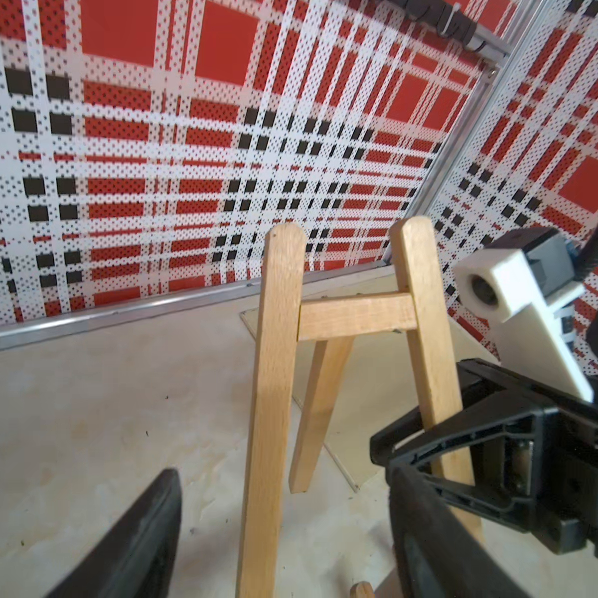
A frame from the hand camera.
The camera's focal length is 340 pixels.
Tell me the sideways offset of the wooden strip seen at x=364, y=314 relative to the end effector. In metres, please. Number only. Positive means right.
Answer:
0.040
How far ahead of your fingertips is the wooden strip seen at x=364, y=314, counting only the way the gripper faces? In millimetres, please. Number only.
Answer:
83
